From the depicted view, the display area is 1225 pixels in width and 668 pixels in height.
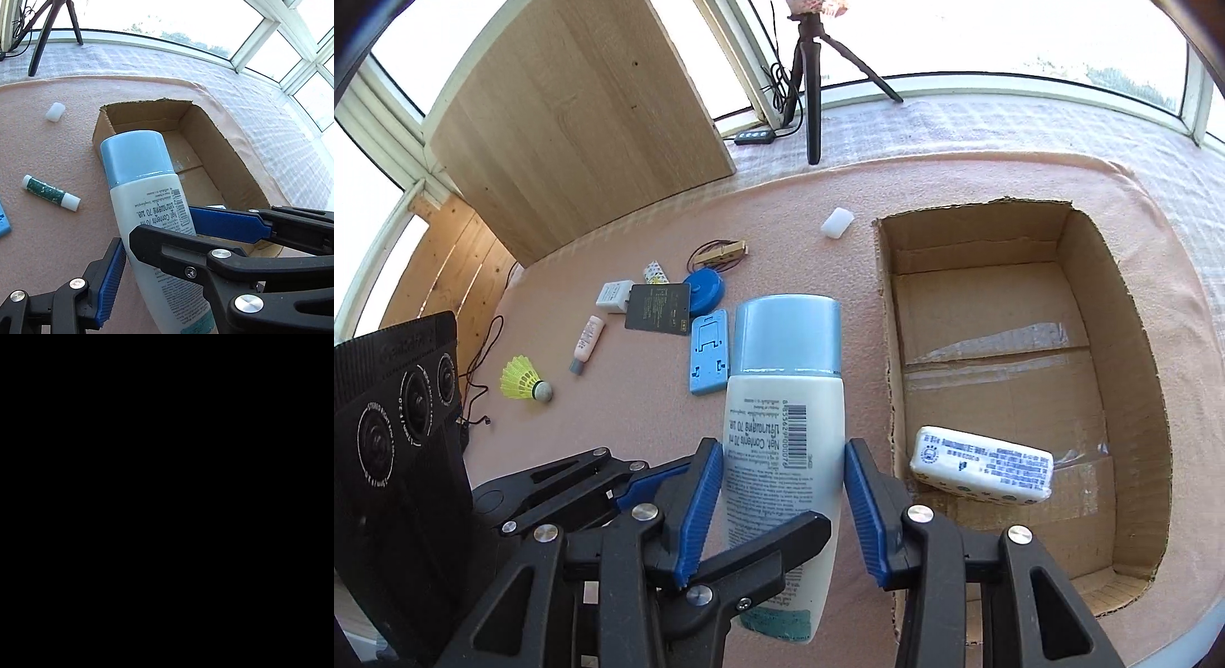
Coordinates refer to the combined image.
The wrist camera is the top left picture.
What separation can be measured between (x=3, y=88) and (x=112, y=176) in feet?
1.024

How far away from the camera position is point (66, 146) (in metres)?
0.253

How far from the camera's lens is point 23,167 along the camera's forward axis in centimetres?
20.8

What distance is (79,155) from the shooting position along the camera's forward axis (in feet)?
0.836

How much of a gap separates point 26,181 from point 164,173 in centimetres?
16.7

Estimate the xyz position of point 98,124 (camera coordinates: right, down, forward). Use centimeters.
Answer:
(-8.2, -5.2, 24.3)

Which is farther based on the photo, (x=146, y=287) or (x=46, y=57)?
(x=46, y=57)

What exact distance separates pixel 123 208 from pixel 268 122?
0.711 metres

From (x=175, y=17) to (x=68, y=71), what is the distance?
0.427m

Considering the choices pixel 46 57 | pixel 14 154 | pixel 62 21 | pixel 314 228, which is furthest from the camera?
pixel 62 21

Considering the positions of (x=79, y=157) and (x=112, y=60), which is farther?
(x=112, y=60)

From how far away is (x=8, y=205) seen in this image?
17.6cm

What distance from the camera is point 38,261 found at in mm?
162

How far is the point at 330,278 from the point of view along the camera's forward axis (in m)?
0.045

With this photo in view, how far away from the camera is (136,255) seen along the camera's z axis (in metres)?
0.093

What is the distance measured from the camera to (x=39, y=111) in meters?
0.263

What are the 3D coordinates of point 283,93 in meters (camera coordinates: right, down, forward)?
(0.816, -0.536, 1.260)
